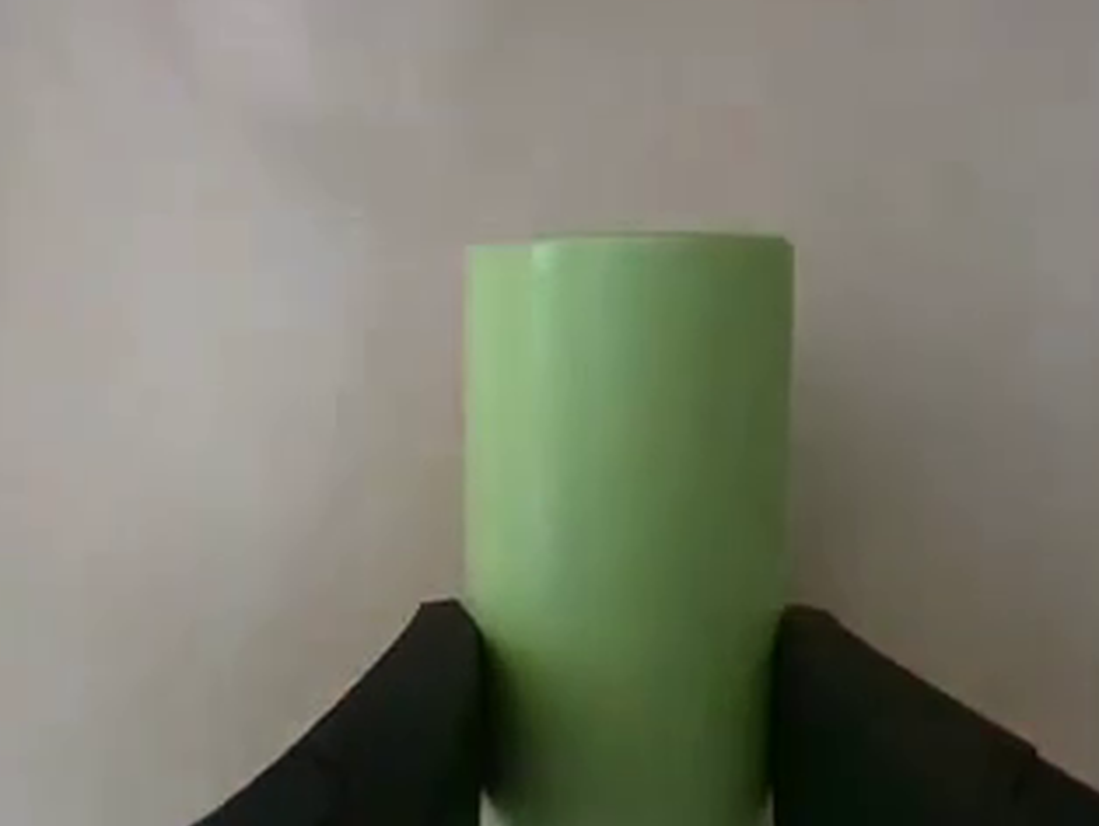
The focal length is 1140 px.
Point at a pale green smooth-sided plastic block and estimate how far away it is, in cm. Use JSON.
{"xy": [628, 327], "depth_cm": 9.2}
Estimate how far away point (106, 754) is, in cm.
13.3
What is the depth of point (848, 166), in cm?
12.8
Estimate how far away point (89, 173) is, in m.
0.132
